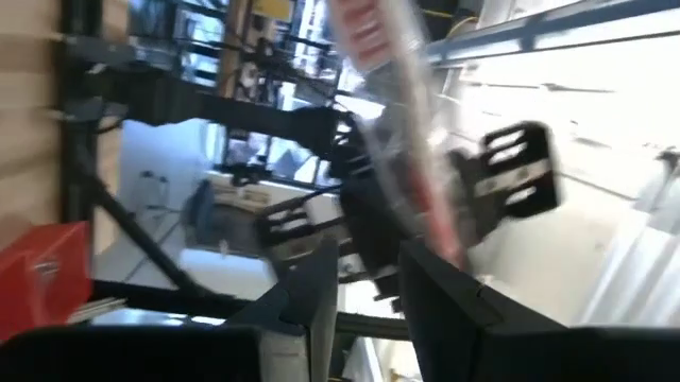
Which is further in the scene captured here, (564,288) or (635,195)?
(564,288)

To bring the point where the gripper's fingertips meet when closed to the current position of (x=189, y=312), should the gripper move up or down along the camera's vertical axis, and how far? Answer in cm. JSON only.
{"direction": "down", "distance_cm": 19.7}

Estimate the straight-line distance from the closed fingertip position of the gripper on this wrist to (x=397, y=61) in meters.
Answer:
0.06

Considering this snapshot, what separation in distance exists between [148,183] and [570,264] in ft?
11.26

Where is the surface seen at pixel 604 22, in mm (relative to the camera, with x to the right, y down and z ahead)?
(1134, -744, 1475)

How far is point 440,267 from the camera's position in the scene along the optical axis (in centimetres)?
8.3

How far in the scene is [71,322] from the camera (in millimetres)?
544

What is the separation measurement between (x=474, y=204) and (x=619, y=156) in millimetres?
2469

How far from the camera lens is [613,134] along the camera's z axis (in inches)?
83.59

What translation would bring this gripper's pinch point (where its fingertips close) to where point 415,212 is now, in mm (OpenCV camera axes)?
(19, -12, 28)

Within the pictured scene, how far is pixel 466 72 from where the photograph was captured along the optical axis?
4117 millimetres

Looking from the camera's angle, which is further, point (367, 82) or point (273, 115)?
point (273, 115)

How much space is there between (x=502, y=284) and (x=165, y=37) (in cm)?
324.4

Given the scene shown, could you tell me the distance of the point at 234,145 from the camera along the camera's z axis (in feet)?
6.67

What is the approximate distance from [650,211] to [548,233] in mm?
1019

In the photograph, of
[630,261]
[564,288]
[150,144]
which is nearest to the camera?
[630,261]

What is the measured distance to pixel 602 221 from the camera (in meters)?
2.17

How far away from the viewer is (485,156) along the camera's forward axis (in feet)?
0.70

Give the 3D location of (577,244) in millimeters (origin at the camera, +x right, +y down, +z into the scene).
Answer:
(1600, 342, 2320)

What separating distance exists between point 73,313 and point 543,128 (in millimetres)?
680

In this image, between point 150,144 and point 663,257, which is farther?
point 150,144

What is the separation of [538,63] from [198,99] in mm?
3295

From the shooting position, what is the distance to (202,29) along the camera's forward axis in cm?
260.4

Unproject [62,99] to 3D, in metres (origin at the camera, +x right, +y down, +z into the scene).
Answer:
(-0.409, -0.139, 0.498)

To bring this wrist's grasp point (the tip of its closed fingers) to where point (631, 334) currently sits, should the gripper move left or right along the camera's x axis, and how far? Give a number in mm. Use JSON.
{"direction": "right", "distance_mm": 19}

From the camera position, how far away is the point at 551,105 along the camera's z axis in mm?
2727

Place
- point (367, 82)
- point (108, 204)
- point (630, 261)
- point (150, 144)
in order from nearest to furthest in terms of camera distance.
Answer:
1. point (367, 82)
2. point (108, 204)
3. point (630, 261)
4. point (150, 144)
